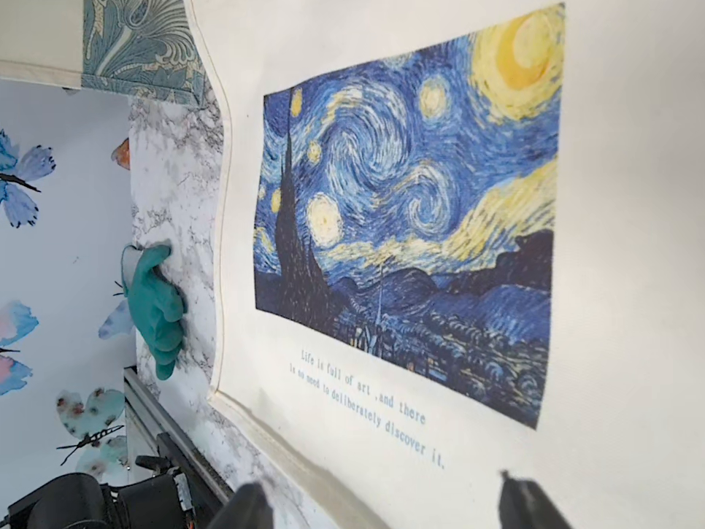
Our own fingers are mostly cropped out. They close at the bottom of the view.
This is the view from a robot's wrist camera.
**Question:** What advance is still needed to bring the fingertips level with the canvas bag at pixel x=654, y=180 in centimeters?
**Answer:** Still 8.2 cm.

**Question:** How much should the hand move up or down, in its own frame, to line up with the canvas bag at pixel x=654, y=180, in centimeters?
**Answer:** It's 3.4 cm up.

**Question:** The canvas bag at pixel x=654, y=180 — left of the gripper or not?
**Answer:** no

